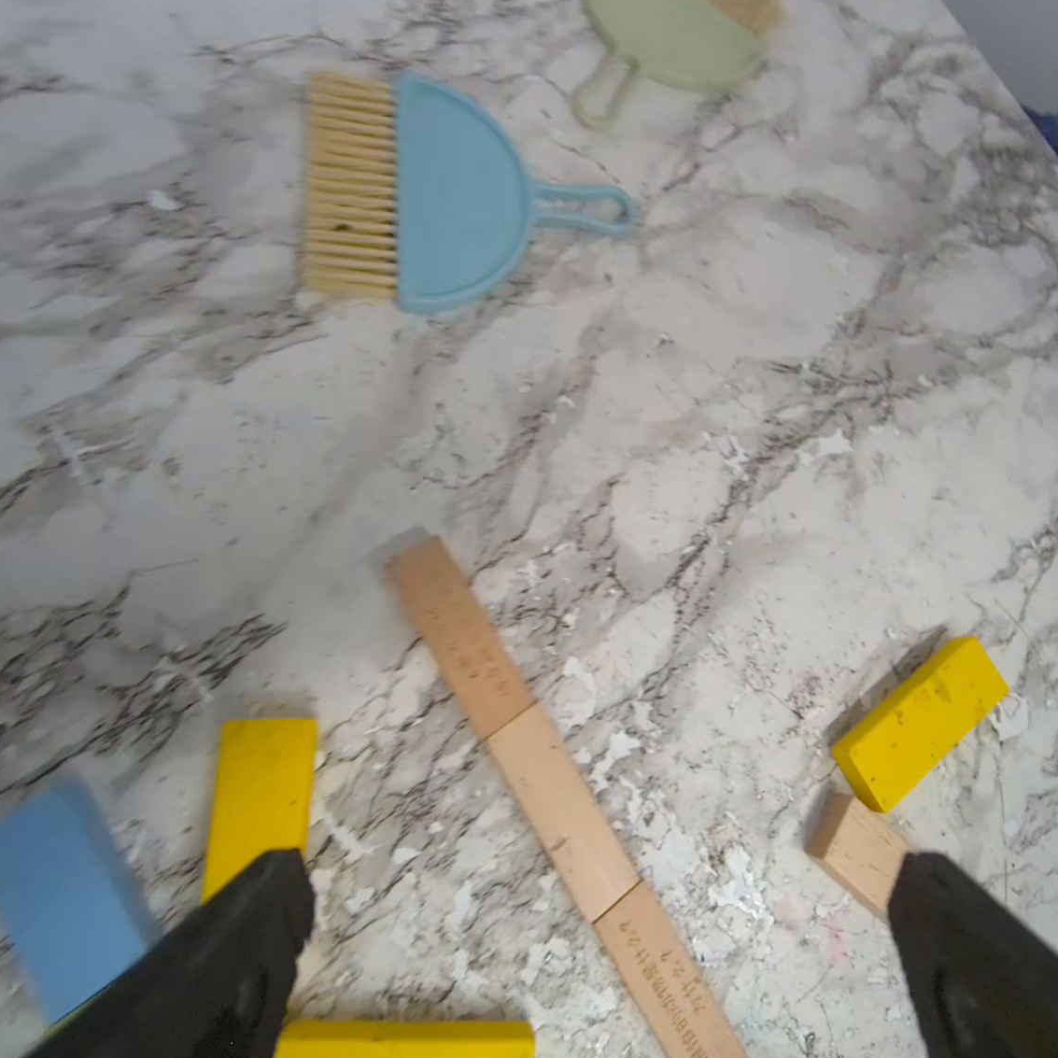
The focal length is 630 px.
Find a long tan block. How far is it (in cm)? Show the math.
Position in the image: (597, 870)
Endpoints: (533, 830), (593, 796)
Apparent size = sqrt((593 - 533)**2 + (830 - 796)**2) = 69 px
True size ~ 2.5 cm
Depth = focal length * true size / apparent size = 630 * 2.5 / 69 = 22.8 cm
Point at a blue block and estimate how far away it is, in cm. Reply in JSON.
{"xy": [79, 924], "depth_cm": 19.6}
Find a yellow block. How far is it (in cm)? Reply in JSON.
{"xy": [945, 699], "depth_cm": 28.9}
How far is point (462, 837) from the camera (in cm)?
24.3
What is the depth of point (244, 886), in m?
0.084
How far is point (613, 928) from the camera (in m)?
0.237
